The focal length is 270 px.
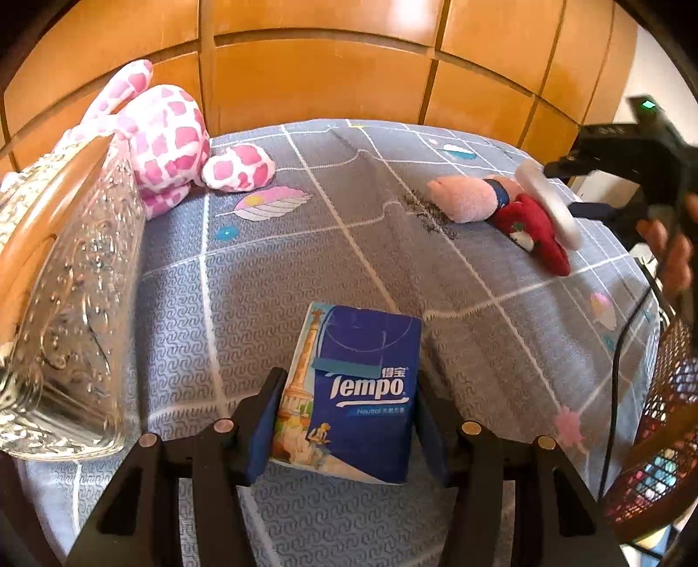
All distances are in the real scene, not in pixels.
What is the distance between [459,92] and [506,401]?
1.848ft

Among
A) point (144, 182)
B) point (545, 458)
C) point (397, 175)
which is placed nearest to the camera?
point (545, 458)

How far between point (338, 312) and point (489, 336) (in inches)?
4.05

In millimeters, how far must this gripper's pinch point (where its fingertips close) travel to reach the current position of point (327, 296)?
49

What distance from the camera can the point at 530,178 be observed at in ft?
0.617

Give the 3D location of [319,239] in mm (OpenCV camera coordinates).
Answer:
(-20, -46, 186)

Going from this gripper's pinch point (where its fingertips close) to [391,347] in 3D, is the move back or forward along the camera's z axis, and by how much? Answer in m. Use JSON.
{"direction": "back", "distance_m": 0.023}

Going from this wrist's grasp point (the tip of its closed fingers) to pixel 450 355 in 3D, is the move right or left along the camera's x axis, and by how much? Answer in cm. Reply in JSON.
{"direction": "right", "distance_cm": 5.9}

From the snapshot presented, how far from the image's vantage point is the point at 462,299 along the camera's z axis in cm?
16.8

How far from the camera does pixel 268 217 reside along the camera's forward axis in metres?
0.195

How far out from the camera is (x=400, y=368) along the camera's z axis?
101mm

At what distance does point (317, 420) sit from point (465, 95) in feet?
2.015

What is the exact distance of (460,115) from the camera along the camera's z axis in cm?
43.1

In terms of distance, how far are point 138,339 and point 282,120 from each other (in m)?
0.385

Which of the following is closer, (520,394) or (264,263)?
(520,394)

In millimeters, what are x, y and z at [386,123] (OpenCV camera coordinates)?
(67, -303, 372)

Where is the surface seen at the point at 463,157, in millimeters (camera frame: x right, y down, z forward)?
(177, -222, 335)

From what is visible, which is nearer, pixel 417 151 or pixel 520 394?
pixel 520 394

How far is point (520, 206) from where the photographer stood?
0.640 feet

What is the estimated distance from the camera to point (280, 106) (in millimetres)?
325

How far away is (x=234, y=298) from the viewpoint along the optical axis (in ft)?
0.485

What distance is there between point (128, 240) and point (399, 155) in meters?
0.306

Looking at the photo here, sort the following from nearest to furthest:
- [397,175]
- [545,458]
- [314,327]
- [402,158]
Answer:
[545,458] → [314,327] → [397,175] → [402,158]

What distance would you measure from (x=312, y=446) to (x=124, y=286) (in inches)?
4.59

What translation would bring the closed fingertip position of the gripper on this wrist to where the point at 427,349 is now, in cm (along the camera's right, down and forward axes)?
(4.5, -1.0, 1.3)

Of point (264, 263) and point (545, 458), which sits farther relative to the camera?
point (264, 263)

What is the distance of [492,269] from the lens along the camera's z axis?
7.60 inches
